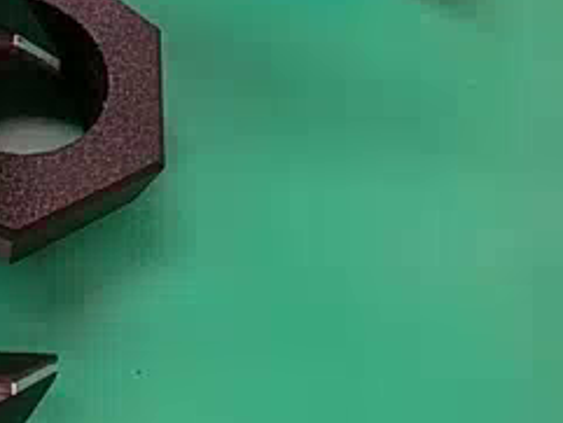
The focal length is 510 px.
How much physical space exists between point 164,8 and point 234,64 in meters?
0.039

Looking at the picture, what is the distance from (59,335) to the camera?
0.177 m

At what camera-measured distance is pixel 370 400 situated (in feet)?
0.763

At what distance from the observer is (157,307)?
19.6cm

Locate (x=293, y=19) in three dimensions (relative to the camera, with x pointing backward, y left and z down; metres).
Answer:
(-0.262, -0.006, -0.099)

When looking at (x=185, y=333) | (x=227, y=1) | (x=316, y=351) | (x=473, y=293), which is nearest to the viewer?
(x=185, y=333)

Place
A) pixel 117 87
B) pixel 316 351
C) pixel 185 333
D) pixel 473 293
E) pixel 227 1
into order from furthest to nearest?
pixel 473 293
pixel 227 1
pixel 316 351
pixel 185 333
pixel 117 87

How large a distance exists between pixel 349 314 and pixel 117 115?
0.139 metres

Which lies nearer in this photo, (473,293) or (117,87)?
(117,87)

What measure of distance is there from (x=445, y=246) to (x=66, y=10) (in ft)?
0.706

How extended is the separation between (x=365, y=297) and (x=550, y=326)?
14.3cm

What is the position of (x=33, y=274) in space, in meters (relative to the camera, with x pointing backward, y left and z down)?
(-0.177, 0.087, 0.022)

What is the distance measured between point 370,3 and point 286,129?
107 millimetres

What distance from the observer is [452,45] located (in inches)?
12.59

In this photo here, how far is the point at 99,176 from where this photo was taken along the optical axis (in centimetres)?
15.1

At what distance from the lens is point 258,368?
0.210 m

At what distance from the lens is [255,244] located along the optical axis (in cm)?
22.2

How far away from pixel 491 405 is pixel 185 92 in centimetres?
22.6

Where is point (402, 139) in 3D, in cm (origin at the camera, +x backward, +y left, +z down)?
(-28.1, -6.8, -4.0)

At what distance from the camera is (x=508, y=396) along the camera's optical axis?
0.278 m

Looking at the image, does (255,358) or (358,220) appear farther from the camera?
(358,220)

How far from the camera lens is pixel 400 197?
27.0cm
